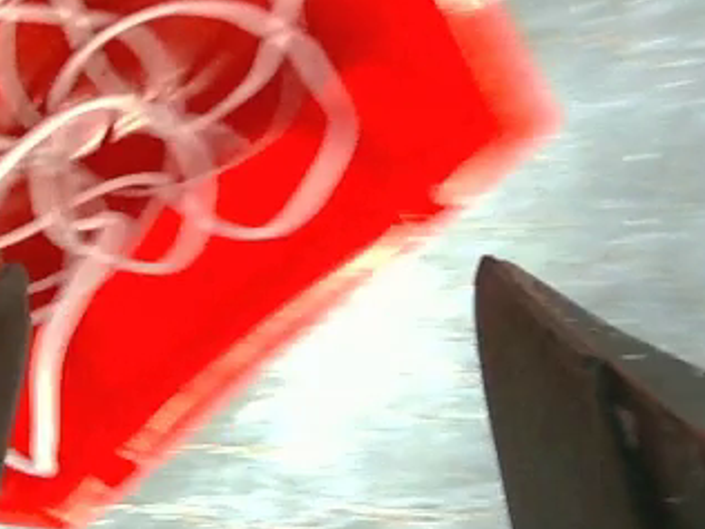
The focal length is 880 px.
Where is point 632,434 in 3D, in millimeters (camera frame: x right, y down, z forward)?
(28, 17, 94)

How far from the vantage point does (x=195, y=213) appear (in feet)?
0.72

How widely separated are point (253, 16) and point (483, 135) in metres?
0.08

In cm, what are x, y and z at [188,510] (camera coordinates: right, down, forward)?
(-5.5, 8.1, 29.4)

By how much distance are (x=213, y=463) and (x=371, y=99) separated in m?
0.14

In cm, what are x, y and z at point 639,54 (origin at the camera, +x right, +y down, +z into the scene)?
(9.9, -7.3, 30.8)

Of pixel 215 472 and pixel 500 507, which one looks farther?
pixel 500 507

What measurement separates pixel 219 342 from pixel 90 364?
0.03 m

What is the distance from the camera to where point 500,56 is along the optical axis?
18.9cm

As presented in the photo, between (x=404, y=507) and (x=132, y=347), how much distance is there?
0.17 metres

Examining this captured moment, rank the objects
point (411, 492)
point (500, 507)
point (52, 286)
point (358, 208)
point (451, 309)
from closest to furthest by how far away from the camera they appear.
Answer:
point (358, 208) < point (52, 286) < point (451, 309) < point (411, 492) < point (500, 507)

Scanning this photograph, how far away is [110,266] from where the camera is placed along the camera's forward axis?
0.698 ft

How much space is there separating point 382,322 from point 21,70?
0.15 metres

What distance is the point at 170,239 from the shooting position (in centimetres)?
21.3

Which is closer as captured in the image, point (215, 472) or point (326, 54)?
point (326, 54)

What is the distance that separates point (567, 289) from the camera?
0.33 meters

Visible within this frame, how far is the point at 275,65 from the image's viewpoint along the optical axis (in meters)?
0.23

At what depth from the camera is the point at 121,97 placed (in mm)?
225

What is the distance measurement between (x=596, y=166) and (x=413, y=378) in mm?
99

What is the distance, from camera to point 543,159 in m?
0.31

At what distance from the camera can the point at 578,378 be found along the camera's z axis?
107 mm

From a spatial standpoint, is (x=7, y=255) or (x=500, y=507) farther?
(x=500, y=507)

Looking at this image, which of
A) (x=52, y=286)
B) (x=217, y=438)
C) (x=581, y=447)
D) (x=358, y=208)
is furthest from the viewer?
(x=217, y=438)
